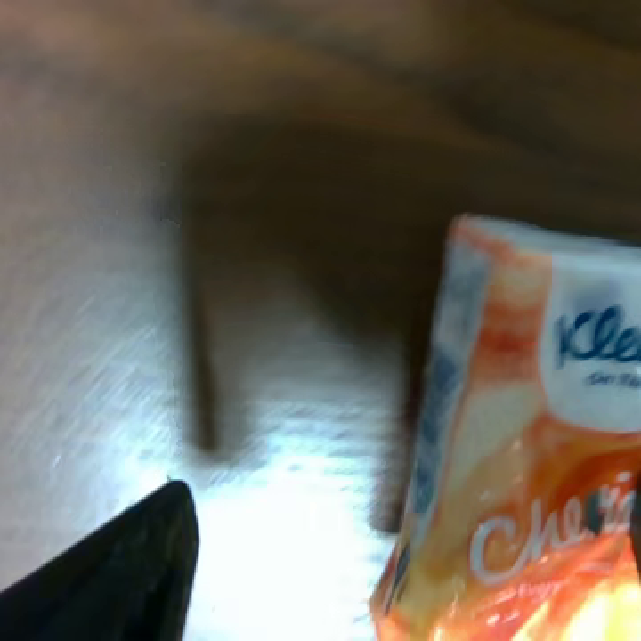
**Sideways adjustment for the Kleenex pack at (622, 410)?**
34mm to the right

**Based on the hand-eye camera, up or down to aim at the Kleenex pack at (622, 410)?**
up

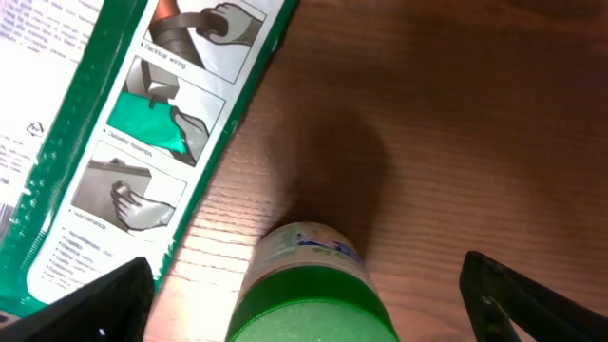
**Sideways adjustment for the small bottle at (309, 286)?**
3mm to the right

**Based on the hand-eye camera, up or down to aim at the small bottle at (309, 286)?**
down

